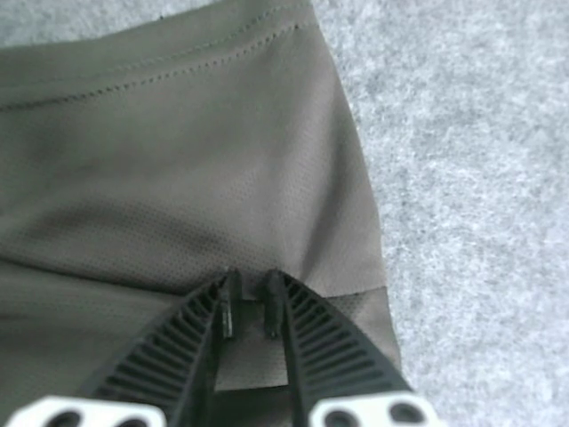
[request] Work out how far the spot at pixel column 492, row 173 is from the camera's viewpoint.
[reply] Approx. 13.2 cm
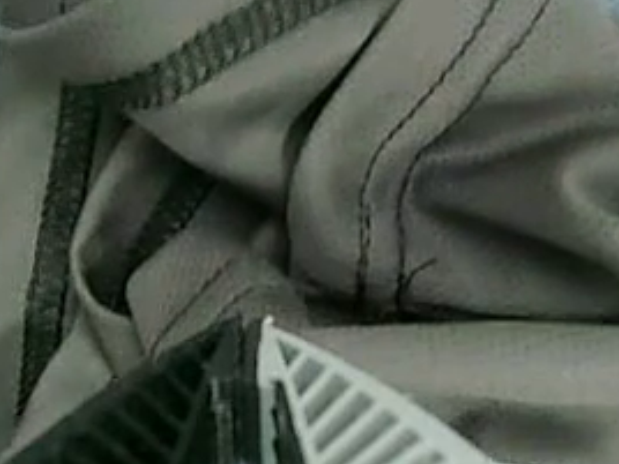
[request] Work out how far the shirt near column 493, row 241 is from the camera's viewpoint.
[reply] Approx. 16.2 cm
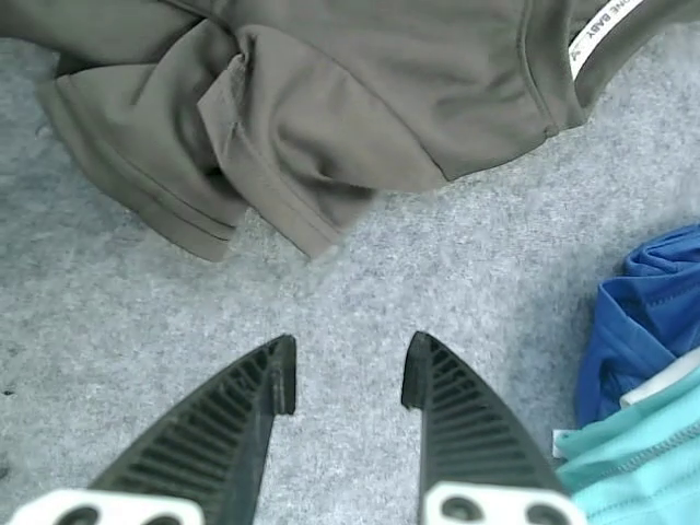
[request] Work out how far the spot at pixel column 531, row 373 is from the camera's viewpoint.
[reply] Approx. 25.6 cm
